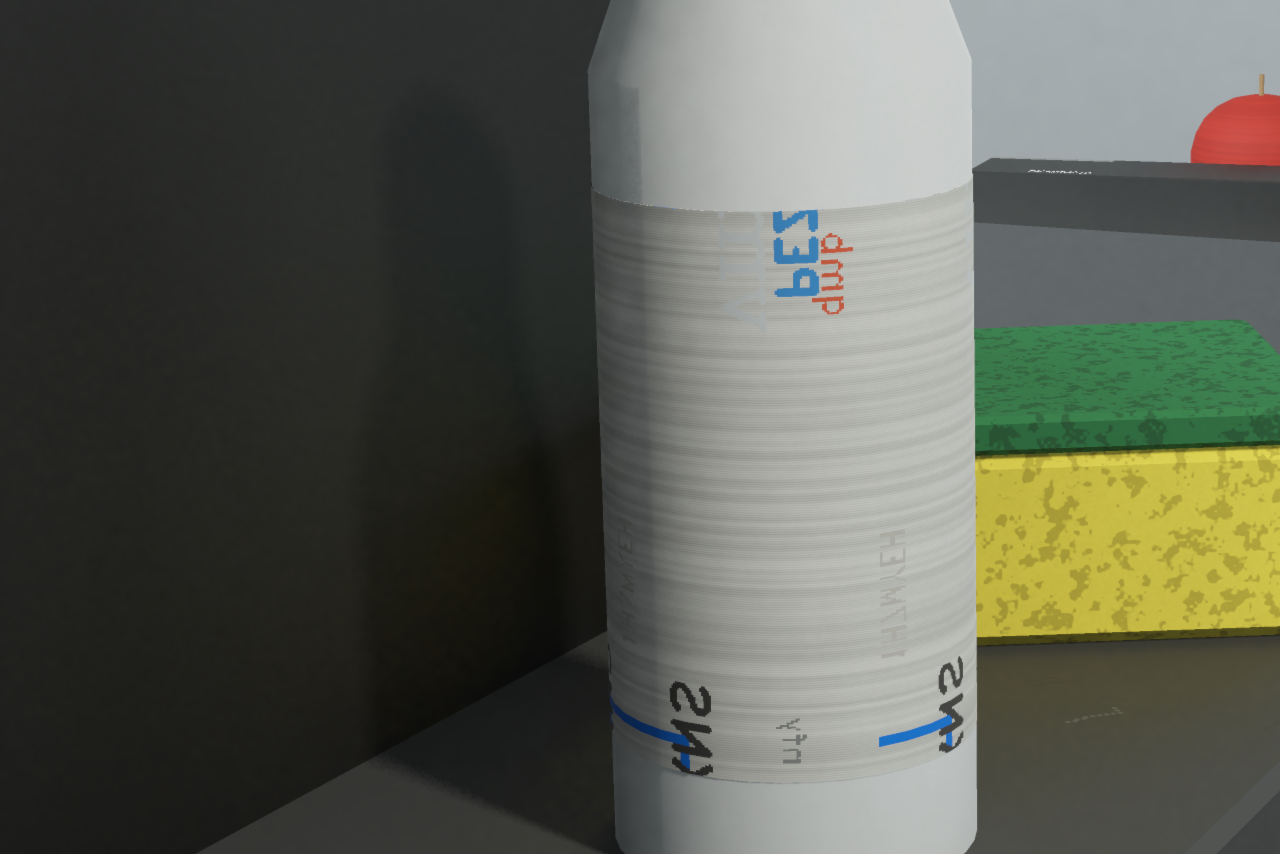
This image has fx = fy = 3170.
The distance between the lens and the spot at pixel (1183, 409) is 18.8 inches.
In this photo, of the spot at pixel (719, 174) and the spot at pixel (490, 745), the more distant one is the spot at pixel (490, 745).
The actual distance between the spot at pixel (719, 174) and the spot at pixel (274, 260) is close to 2.9 inches.
